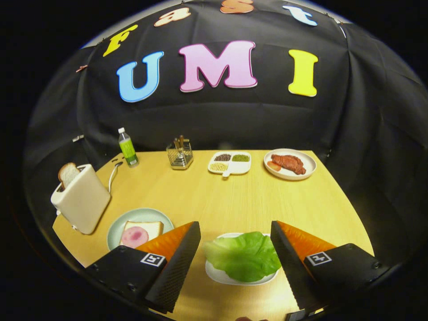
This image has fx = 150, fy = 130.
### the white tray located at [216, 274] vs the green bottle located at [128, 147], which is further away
the green bottle

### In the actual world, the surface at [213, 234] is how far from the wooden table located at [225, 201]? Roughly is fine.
0.12 metres

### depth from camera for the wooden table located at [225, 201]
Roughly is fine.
0.39 metres

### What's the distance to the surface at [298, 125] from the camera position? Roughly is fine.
0.61 metres

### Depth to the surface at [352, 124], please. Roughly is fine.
0.46 metres

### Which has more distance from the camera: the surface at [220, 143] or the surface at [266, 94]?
the surface at [220, 143]

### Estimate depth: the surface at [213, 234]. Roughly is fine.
0.28 metres

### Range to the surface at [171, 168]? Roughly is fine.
0.61 metres

